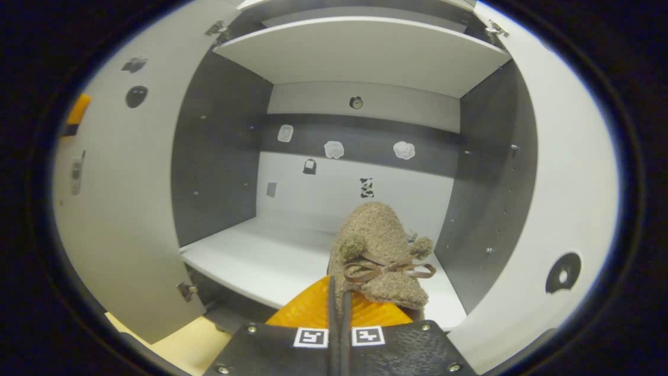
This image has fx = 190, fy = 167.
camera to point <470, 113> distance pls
Close to 298 millimeters.
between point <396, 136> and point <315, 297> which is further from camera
That's point <396, 136>.
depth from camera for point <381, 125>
Looks like 406 millimeters.
